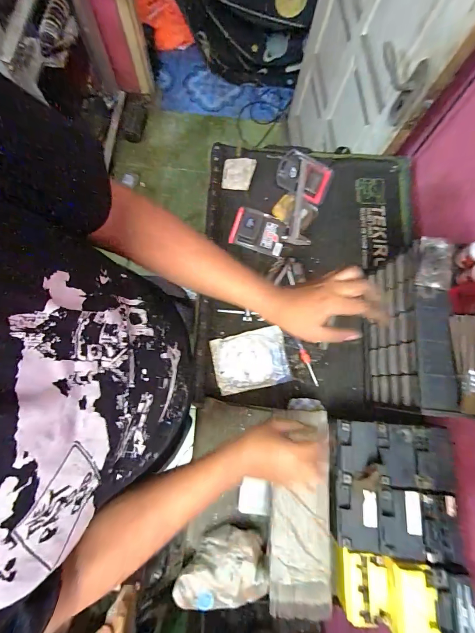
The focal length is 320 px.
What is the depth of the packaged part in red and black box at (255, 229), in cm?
78.3
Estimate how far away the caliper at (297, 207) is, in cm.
79.8
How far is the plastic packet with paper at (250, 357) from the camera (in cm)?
71.1
